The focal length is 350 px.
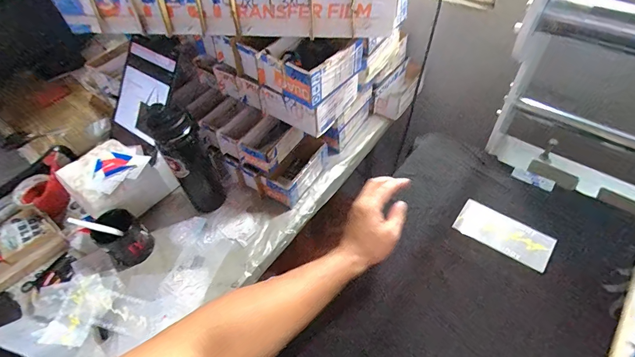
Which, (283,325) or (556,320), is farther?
(556,320)

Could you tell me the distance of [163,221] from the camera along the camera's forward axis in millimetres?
787

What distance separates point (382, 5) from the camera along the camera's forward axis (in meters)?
0.578

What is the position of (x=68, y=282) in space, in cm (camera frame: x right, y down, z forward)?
(-49.5, 20.6, 69.3)

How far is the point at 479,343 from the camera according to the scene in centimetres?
46.8

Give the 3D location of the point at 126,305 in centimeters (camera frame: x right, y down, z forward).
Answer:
(-37.0, 24.6, 67.3)

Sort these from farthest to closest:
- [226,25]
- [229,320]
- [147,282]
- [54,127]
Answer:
[54,127] → [147,282] → [226,25] → [229,320]

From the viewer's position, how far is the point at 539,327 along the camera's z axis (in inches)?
18.59

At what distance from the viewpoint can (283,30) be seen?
2.041ft

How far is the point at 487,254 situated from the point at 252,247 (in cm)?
44.5

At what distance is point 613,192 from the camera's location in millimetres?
743

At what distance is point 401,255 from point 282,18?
0.442 metres

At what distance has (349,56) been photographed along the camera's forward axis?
2.047 ft

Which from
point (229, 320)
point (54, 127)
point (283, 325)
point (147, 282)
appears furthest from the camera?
point (54, 127)

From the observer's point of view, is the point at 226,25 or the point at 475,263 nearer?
the point at 475,263

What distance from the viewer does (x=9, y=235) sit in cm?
74.6

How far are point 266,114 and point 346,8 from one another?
26.2 centimetres

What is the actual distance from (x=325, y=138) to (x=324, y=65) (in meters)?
0.278

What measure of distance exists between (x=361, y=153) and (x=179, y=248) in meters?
0.487

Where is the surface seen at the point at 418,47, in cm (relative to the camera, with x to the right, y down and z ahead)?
(27.3, -35.4, 94.1)

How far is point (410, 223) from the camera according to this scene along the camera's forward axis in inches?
22.90

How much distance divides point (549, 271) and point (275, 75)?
21.31 inches

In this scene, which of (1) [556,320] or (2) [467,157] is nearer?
(1) [556,320]
